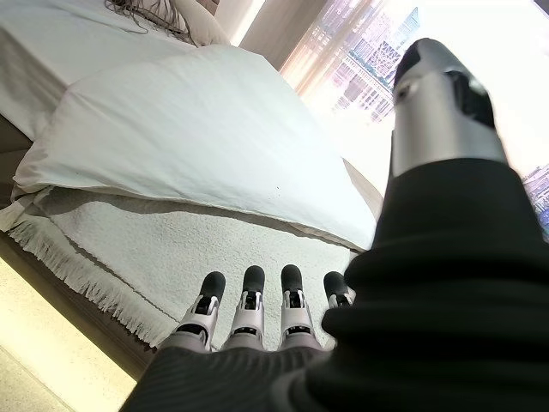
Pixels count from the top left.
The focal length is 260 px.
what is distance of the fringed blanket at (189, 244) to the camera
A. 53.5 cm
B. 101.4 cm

A.

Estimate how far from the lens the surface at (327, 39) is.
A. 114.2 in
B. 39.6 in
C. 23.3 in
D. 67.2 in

A.

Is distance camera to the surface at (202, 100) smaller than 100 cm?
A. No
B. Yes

B.

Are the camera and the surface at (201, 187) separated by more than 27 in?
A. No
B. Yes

A.

